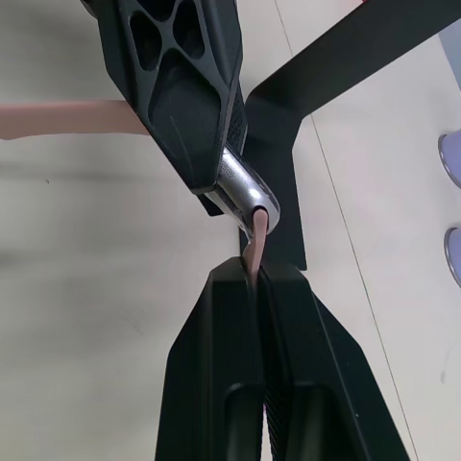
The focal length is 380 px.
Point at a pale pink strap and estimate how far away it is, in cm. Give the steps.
Location: (253, 254)
Edge pixels: (248, 273), (262, 209)
Apparent span = sqrt((262 - 248)^2 + (273 - 209)^2) = 66 px
Real span ≈ 1.4 cm
Depth = focal length * real span / apparent span = 380 * 1.4 / 66 = 8.1 cm
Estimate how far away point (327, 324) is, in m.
0.069
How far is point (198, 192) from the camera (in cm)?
8.0
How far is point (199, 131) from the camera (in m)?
0.078
